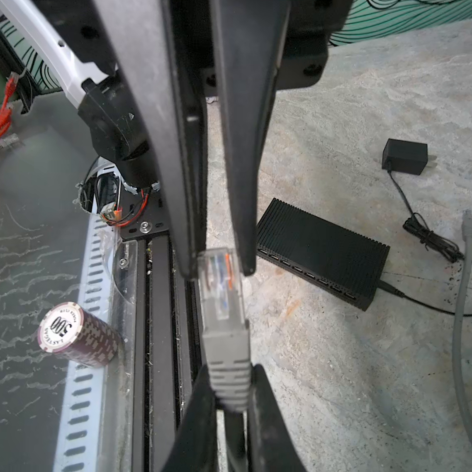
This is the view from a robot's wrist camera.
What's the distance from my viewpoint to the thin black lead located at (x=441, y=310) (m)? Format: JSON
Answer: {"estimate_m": 0.275}
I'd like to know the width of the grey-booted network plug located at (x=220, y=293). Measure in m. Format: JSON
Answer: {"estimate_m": 0.013}
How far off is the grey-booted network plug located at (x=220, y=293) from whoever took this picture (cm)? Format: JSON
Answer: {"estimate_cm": 7.7}
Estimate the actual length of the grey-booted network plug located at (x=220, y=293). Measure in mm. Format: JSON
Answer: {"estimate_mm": 43}
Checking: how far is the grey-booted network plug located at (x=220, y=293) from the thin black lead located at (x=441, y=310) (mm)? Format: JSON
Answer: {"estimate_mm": 294}
